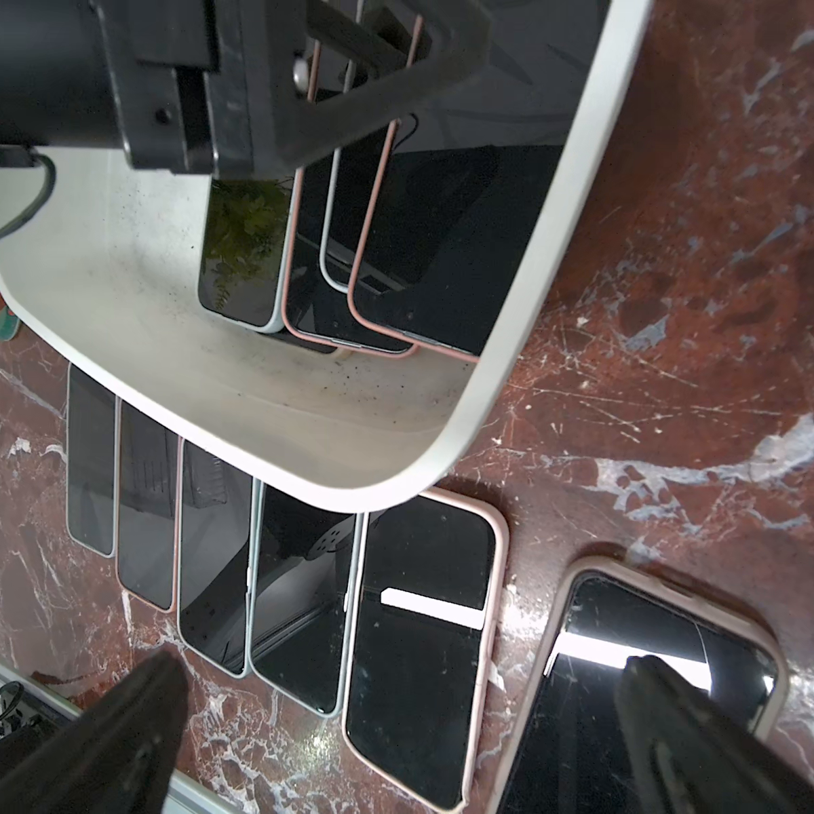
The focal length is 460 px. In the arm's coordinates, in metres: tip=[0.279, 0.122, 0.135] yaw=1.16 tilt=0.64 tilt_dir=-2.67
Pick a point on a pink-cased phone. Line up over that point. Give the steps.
Pink-cased phone: at (477, 507)
Going straight down, the gripper lands at: (549, 510)
Gap right in the image ≈ -0.030 m
Gap up in the image ≈ 0.000 m
Image right, in the arm's axes = (cos(yaw), sin(yaw)) = (cos(1.16), sin(1.16)) = (0.399, 0.917)
Image up, in the arm's axes = (-sin(yaw), cos(yaw)) = (-0.917, 0.399)
Move = gap right × image right + gap up × image up = -0.030 × (0.399, 0.917) + 0.000 × (-0.917, 0.399) = (-0.012, -0.028) m
Goal = tip + move = (0.279, 0.122) + (-0.012, -0.028) = (0.267, 0.094) m
Distance to move = √((-0.012)² + (-0.028)²) = 0.030 m
Lined up already (within 0.02 m)? 0.030 ≥ 0.02, so no
